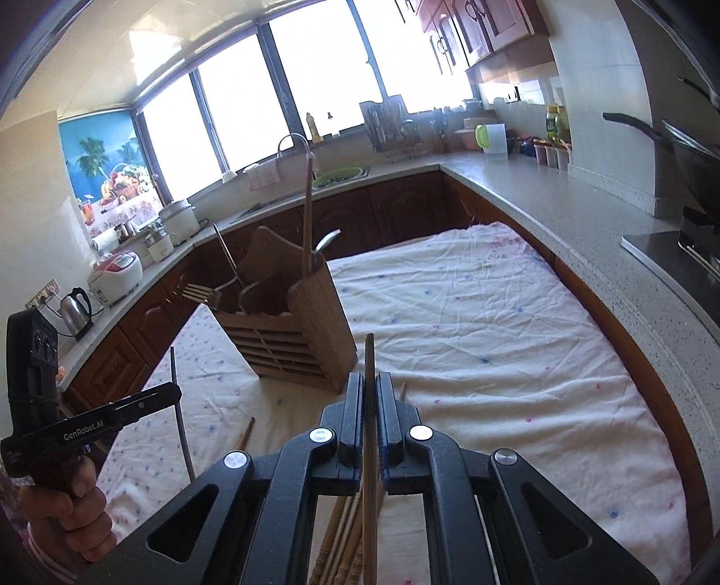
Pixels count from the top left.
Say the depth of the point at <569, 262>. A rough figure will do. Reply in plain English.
13 inches, roughly.

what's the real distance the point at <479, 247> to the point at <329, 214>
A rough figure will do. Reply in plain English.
Straight line: 38 inches.

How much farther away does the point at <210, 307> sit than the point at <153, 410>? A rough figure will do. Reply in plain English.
My estimate is 6 inches.

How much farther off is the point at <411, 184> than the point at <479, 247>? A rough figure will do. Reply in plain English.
The gap is 28 inches.

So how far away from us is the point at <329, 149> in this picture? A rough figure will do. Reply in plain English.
61 inches, roughly.

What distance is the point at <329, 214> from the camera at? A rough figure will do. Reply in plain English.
Estimated at 51 inches.

